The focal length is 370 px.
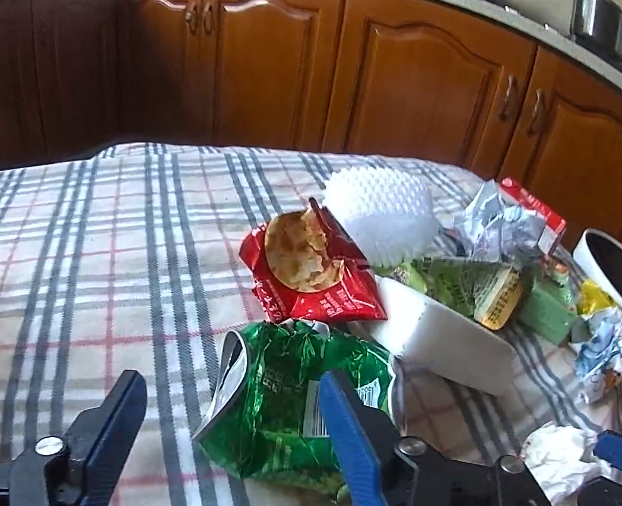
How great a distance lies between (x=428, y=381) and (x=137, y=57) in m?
1.370

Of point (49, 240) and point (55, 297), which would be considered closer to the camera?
point (55, 297)

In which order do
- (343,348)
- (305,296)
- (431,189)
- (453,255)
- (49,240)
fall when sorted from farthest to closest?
(431,189)
(453,255)
(49,240)
(305,296)
(343,348)

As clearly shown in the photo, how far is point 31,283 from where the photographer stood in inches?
7.04

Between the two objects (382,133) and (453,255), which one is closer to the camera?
(453,255)

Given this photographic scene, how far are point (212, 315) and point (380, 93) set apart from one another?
78.3cm

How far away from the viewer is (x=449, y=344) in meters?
0.154

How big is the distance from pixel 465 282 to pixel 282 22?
2.835 feet

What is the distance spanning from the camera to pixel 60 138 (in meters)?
1.070

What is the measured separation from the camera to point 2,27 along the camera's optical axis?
0.672 meters

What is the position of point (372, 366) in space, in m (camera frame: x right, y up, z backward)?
(0.027, -0.047, -0.149)

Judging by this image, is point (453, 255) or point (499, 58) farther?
point (499, 58)

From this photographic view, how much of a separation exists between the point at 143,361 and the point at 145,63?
128.2 centimetres

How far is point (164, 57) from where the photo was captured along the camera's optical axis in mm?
1045

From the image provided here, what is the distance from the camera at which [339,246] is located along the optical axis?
192 mm

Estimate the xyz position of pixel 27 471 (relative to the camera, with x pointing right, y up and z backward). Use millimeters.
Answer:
(-57, -46, -49)

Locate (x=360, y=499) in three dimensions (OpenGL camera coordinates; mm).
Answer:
(15, -56, -72)

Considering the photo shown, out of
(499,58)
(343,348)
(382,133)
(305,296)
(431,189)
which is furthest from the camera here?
(382,133)

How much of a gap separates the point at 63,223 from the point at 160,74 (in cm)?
108.9

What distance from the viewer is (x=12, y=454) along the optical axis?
101mm

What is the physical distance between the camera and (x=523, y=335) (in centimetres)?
24.5

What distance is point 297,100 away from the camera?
0.929 metres

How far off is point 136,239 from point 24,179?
0.164 metres
